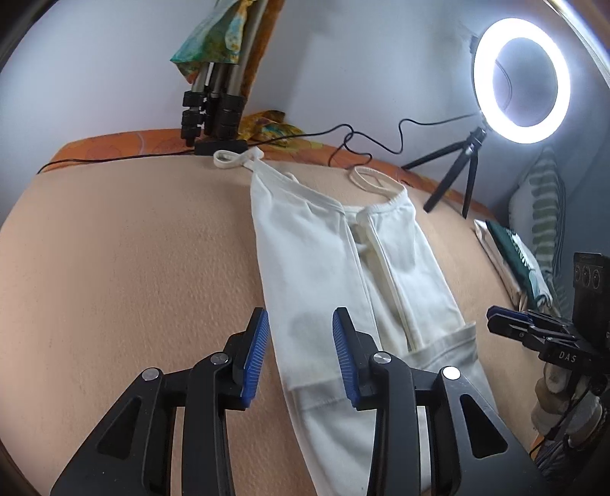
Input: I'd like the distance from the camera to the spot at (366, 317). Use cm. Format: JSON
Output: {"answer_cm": 17.8}
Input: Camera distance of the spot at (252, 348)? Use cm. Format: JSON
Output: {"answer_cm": 8.6}
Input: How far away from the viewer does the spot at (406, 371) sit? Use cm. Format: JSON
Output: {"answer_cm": 6.5}
